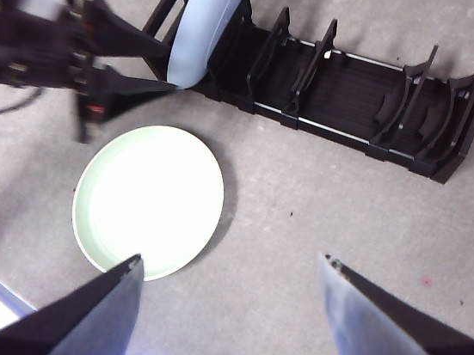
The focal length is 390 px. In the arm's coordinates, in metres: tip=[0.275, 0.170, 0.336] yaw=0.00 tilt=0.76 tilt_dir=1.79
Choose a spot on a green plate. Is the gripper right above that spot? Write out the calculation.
Green plate: pixel (150, 200)
Going straight down, the gripper lands at: (293, 317)
Offset right in the image ≈ -0.179 m
Offset up in the image ≈ 0.144 m
Image right, in the arm's axes = (cos(yaw), sin(yaw)) = (cos(0.00), sin(0.00)) = (1.000, 0.000)
Image up, in the arm's axes = (-sin(yaw), cos(yaw)) = (0.000, 1.000)
Move = offset right × image right + offset up × image up = -0.179 × (1.000, 0.000) + 0.144 × (0.000, 1.000) = (-0.179, 0.144) m
New position = tip + move = (0.275, 0.170) + (-0.179, 0.144) = (0.096, 0.314) m
Distance to move = √((-0.179)² + 0.144²) = 0.230 m
Lined up (within 0.02 m)? 0.230 ≥ 0.02, so no
